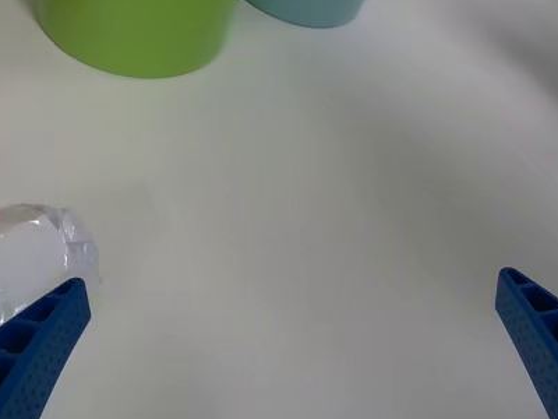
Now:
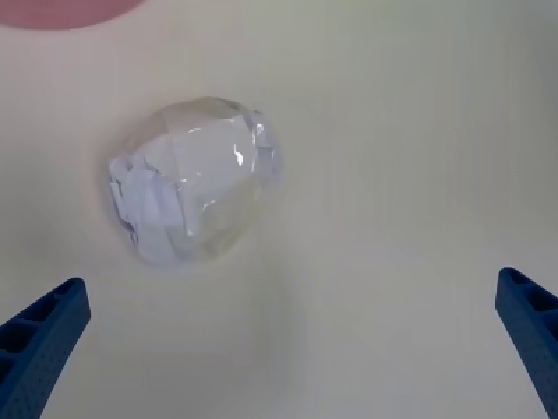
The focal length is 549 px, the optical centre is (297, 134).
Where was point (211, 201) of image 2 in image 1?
[21, 306]
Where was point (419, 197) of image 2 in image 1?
[246, 269]
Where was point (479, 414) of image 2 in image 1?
out of view
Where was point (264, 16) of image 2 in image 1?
[74, 125]
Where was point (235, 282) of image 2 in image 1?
[66, 393]
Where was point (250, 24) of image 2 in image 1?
[61, 135]
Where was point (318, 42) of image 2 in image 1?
[132, 142]
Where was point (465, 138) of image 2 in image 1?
[282, 208]
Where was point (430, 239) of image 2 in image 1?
[262, 306]
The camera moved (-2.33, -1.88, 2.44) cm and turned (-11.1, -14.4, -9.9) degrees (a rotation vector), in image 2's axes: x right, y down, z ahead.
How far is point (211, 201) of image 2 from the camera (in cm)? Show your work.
Same point in image 1: (21, 306)
Lens distortion: small
Corrected for the turn = (21, 306) rotated by (11.1, 14.4, 9.9) degrees = (170, 152)
Disparity in y = 152 - 201 = -49 px
Pixels from centre = 152 - 134 = 18 px
Depth = (focal length · move down - pixels from centre · move ahead) / disparity = (549 · (-1.88) - 18 · 2.44) / (-49) = (-1032.12 - 43.92) / (-49) = -1076.04 / (-49) = 22.0 cm
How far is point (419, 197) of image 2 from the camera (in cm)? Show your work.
Same point in image 1: (246, 269)
Lens distortion: small
Corrected for the turn = (246, 269) rotated by (11.1, 14.4, 9.9) degrees = (371, 162)
Disparity in x = 371 - 419 = -48 px
Pixels from centre = 371 - 297 = 74 px
Depth = (focal length · move right - pixels from centre · move ahead) / disparity = (549 · (-2.33) - 74 · 2.44) / (-48) = (-1279.17 - 180.56) / (-48) = -1459.73 / (-48) = 30.4 cm
